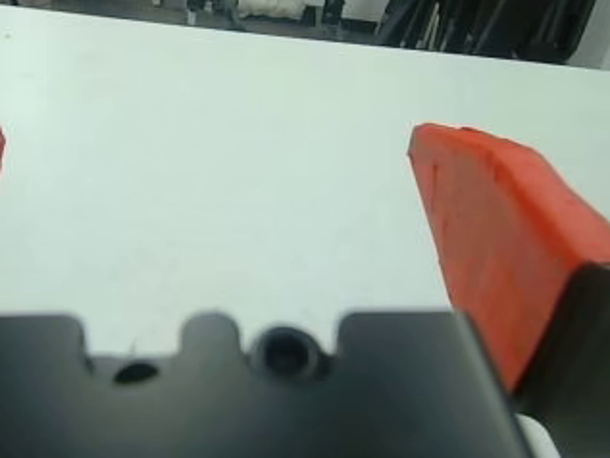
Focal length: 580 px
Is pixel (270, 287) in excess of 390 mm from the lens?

Nope

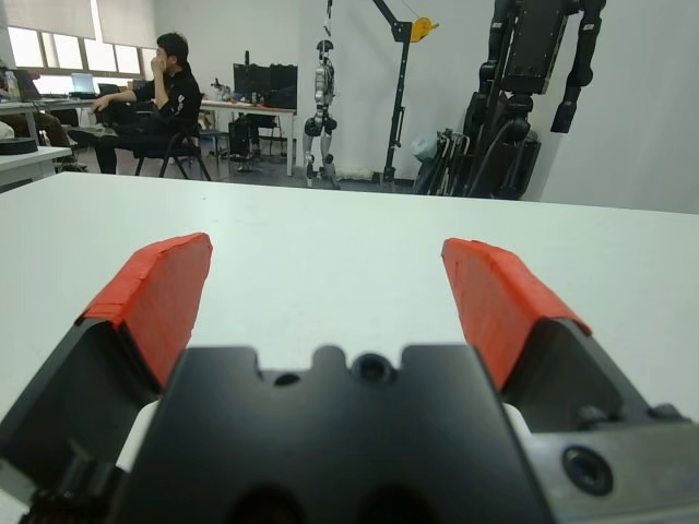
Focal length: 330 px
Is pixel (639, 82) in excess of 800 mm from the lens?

Yep

